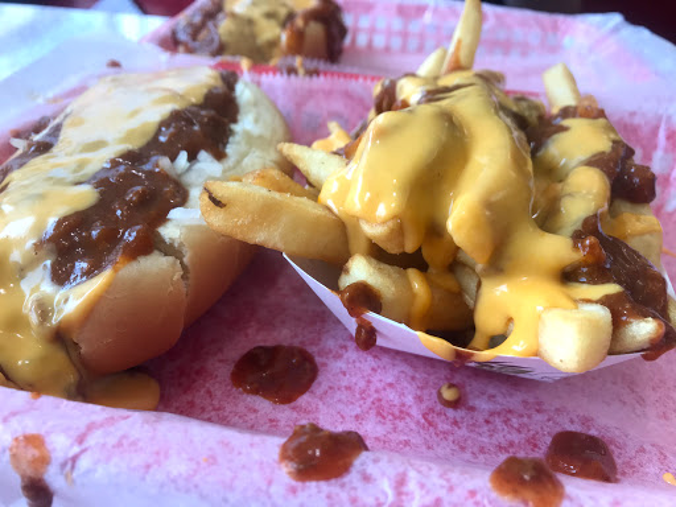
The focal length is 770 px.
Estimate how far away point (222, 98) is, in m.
0.35
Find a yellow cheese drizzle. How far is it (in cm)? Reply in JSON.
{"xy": [462, 203], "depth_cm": 23.5}
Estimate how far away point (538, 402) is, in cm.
28.2
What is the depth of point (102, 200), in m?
0.27
